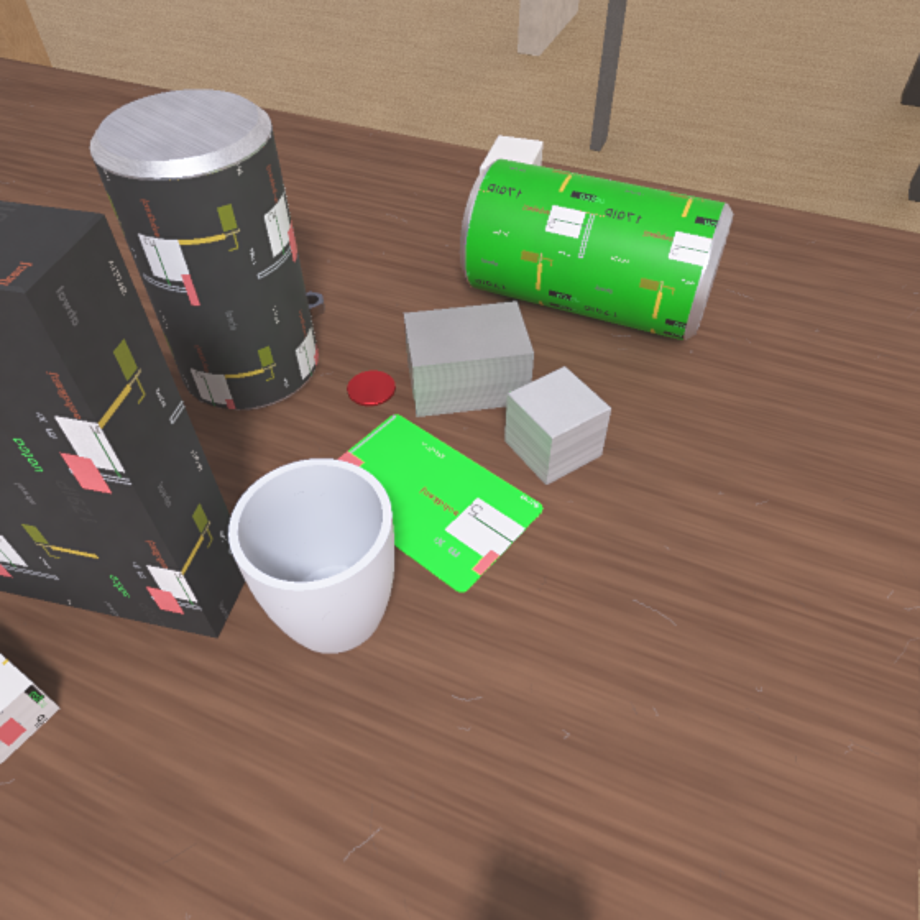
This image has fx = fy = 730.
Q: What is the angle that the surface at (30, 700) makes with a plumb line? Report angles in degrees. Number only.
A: 0
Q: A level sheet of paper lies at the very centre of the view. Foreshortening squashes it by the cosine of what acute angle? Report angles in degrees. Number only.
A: 41
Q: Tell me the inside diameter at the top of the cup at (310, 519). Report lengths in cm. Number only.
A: 4.6
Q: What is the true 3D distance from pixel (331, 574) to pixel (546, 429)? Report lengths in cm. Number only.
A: 10.2
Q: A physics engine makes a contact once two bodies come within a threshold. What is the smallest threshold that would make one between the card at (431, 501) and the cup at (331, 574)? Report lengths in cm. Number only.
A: 1.6
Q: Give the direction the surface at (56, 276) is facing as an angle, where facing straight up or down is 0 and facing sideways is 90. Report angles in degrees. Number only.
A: 89
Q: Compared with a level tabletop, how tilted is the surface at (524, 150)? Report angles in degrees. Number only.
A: 0
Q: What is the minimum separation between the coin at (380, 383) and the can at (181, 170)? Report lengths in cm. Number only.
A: 1.8
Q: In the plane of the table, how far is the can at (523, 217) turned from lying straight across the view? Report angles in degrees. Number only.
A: 23
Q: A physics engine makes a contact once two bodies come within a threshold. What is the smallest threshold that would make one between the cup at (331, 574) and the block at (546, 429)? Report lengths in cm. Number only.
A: 7.7
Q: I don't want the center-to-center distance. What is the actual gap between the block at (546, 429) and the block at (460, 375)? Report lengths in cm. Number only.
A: 1.3
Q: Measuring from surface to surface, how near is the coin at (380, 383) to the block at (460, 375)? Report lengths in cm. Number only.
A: 0.8
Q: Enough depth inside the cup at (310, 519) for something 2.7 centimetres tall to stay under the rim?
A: yes
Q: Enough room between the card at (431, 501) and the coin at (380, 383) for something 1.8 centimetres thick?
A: no
